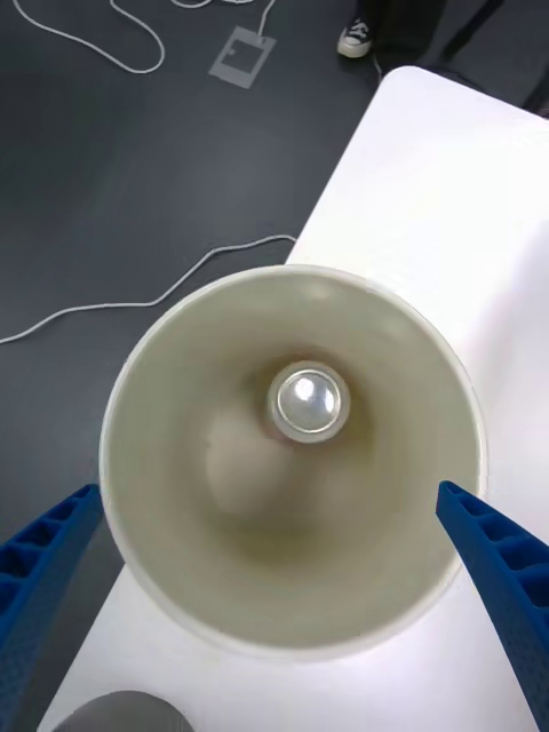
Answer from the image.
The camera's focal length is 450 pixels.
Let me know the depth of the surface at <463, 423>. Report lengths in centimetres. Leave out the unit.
25.7
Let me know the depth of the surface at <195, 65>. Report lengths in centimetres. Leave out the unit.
154.6
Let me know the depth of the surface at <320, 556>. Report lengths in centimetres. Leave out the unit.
31.0
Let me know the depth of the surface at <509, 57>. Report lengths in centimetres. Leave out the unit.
155.4
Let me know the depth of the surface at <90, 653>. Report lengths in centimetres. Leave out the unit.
42.6
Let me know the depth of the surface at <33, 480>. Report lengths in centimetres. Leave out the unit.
118.1
